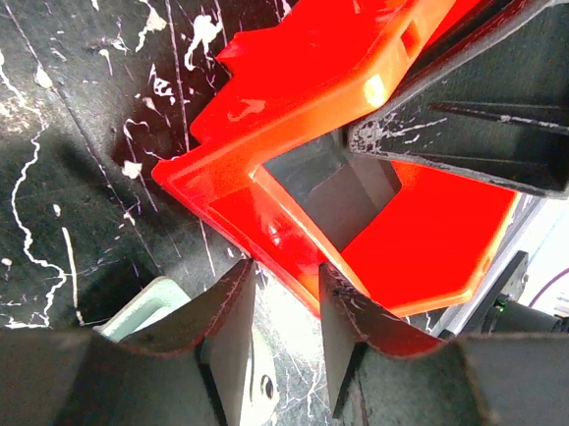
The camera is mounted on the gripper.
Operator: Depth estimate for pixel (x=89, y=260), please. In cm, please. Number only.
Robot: 13.0
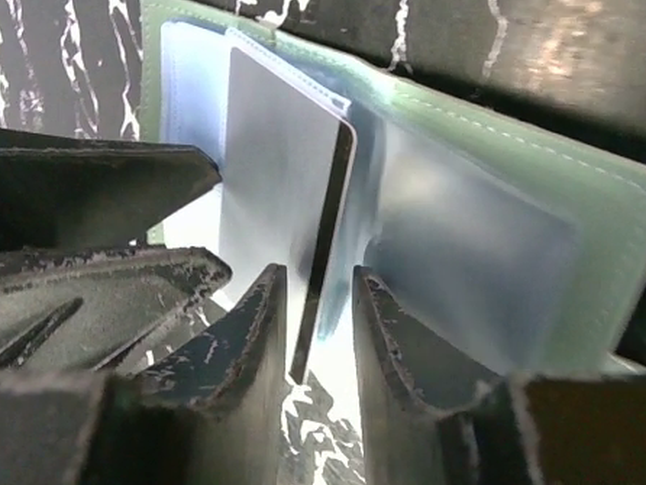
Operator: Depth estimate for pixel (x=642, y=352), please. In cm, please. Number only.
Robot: 11.2
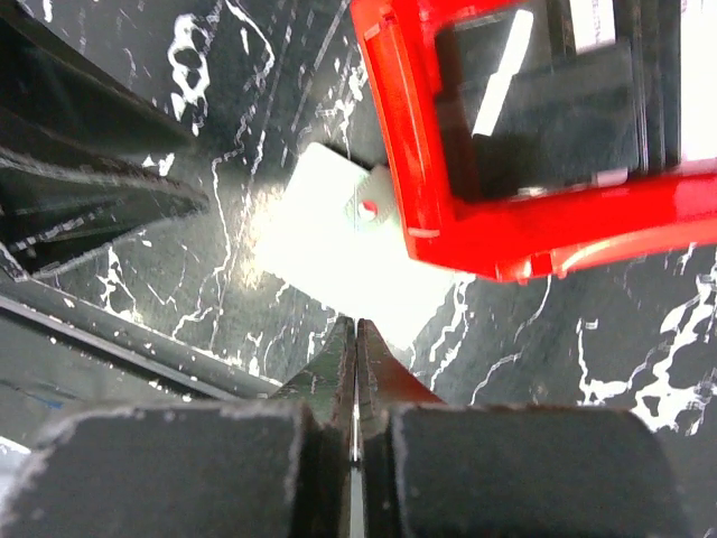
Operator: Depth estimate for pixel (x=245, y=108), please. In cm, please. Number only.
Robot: 24.4
